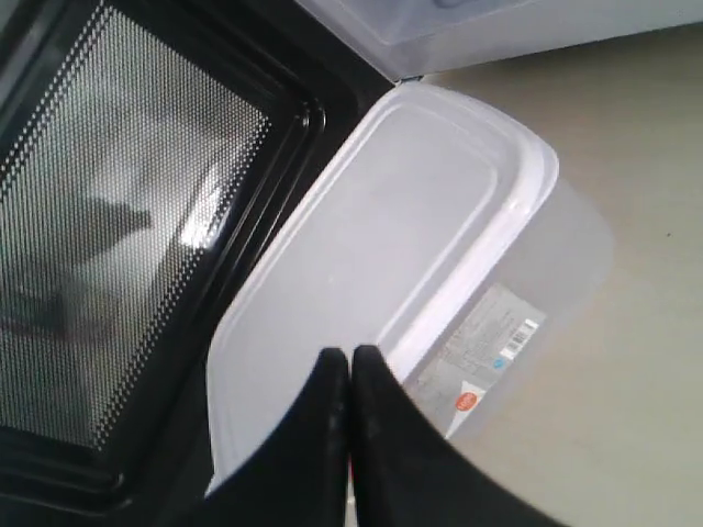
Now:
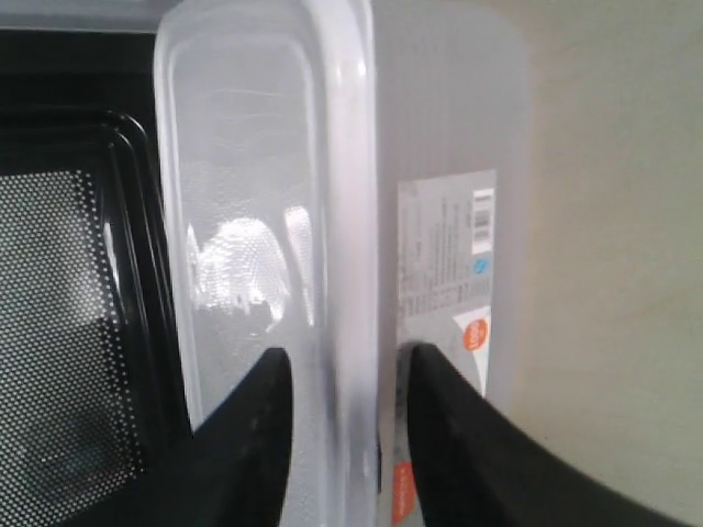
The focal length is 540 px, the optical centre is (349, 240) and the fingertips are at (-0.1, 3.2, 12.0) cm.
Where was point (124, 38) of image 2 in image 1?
[362, 64]
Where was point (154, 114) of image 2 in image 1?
[352, 129]
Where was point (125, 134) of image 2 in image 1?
[310, 117]
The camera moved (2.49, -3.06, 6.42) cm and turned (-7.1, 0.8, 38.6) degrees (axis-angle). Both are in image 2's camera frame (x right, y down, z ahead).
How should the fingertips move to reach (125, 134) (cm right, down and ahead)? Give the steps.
Same point in image 1: (310, 117)
Lens distortion: small
Corrected for the turn = (310, 117) rotated by (7.1, -0.8, -38.6) degrees = (209, 105)
Parallax in x = 209 - 125 = 84 px
Pixels from centre = 209 - 349 = -140 px
Depth = (focal length * move right - pixels from centre * move ahead) / parallax = (540 * 2.49 - (-140) * 6.42) / 84 = (1344.6 - (-898.8)) / 84 = 2243.4 / 84 = 26.7 cm
Right of the camera = (x - centre x) * depth / focal length = (125 - 349) * 26.7 / 540 = -11.1 cm
Down from the camera = (y - centre y) * depth / focal length = (134 - 240) * 26.7 / 540 = -5.2 cm
From the fingertips = (right, down, depth) - fingertips = (-11.1, -5.2, 26.7) - (-0.1, 3.2, 12.0) = (-11.0, -8.4, 14.7) cm
Would the fingertips close on that exact spot? no
